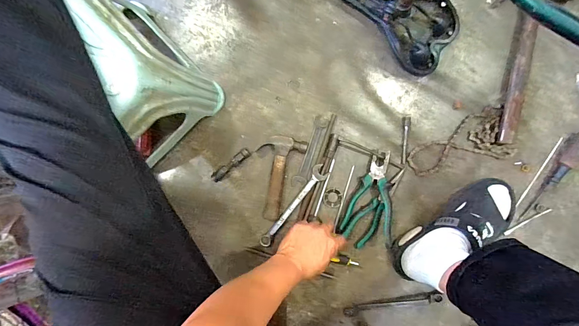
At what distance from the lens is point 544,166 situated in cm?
61.4

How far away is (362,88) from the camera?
0.637 m

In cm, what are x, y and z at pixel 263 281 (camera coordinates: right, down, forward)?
(-3.3, 15.2, 39.5)

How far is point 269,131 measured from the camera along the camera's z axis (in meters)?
0.644

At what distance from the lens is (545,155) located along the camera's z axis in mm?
612

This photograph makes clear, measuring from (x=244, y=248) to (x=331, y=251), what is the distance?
0.746 ft

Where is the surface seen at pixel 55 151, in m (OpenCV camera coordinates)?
(-0.262, -0.013, 0.359)

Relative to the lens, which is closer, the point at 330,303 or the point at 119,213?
the point at 119,213

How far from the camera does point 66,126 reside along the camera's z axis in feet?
1.252

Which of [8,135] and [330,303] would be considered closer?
[8,135]

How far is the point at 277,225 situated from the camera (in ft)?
2.143

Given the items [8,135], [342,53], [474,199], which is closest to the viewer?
[8,135]

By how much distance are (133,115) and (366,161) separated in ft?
1.401

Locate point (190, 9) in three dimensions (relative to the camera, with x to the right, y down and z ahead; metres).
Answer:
(-0.201, -0.312, 0.646)

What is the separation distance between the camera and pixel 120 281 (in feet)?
1.173

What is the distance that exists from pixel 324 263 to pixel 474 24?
1.785 feet

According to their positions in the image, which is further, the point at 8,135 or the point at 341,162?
the point at 341,162

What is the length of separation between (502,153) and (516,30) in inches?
9.45

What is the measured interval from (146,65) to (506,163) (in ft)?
2.243

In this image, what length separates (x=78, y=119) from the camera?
39.0 centimetres

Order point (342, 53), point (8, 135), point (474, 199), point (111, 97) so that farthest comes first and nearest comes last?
point (342, 53) → point (474, 199) → point (111, 97) → point (8, 135)

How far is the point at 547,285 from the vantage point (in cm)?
36.6

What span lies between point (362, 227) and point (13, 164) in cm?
55.8
